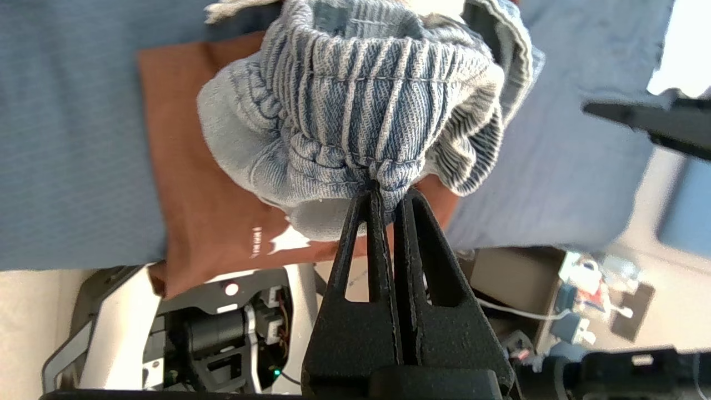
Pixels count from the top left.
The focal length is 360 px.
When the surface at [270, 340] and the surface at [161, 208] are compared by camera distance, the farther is the surface at [270, 340].
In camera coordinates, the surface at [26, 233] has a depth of 25.4 centimetres.
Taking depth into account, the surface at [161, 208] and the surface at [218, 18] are 16.3 centimetres apart.
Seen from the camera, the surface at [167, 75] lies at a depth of 26.0 centimetres.
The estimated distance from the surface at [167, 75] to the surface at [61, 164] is 9.6 centimetres.
